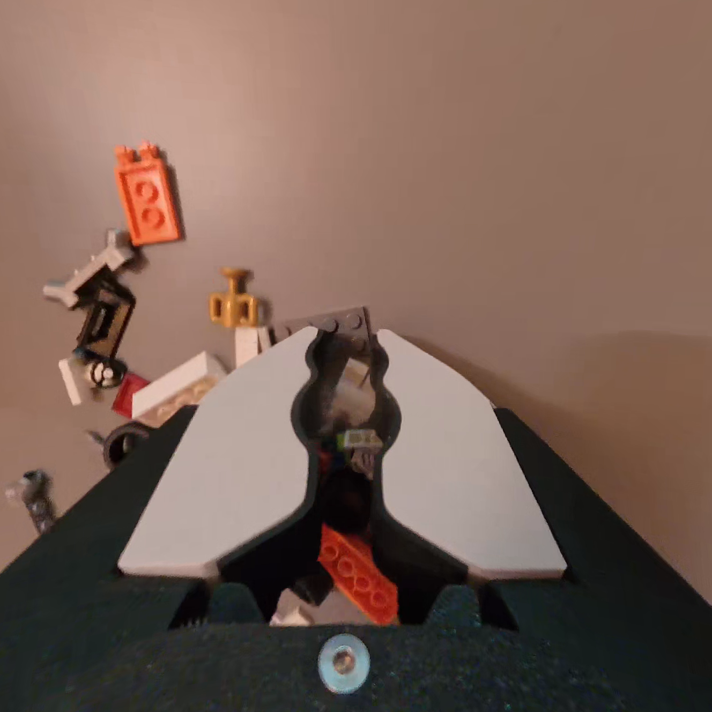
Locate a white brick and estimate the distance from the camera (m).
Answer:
(171,383), 0.147 m

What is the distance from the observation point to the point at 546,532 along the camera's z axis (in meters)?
0.068

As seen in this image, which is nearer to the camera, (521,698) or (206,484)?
(521,698)

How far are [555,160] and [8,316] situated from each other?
0.193m

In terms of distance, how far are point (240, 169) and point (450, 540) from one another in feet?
0.417

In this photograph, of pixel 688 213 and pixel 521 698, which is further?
pixel 688 213

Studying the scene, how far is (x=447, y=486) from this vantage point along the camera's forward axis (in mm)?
76

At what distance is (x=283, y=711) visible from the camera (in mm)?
44

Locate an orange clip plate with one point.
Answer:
[146,199]

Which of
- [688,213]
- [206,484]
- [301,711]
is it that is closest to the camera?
[301,711]

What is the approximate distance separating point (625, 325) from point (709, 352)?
0.093 feet

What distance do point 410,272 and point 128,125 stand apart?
0.103m

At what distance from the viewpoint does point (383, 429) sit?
104 millimetres

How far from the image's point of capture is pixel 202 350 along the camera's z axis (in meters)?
0.154

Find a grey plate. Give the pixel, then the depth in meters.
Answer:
[346,318], 0.147 meters

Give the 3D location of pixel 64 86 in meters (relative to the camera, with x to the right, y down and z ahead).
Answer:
(-0.094, -0.086, 0.140)

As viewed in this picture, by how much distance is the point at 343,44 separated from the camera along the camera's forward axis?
132 mm

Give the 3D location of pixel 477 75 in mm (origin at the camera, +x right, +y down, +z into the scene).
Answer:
(36, -83, 131)

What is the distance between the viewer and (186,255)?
147 mm

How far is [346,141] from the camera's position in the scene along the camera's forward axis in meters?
0.137
